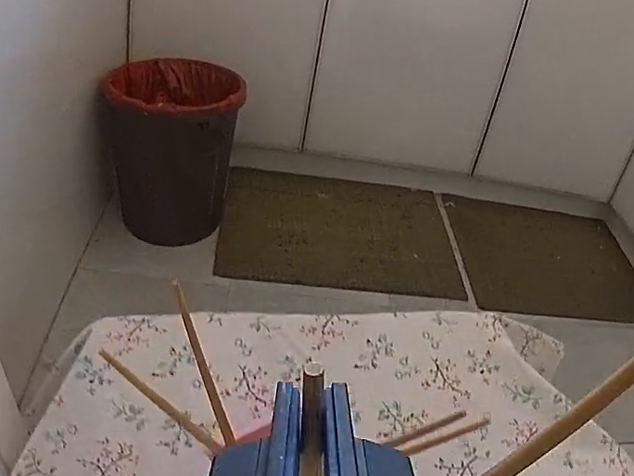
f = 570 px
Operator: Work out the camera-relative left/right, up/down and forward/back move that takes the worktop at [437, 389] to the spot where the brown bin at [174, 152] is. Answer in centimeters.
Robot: 36.5 centimetres to the left, 31.7 centimetres up, 37.8 centimetres forward
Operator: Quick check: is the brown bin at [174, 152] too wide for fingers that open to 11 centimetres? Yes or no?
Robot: Yes
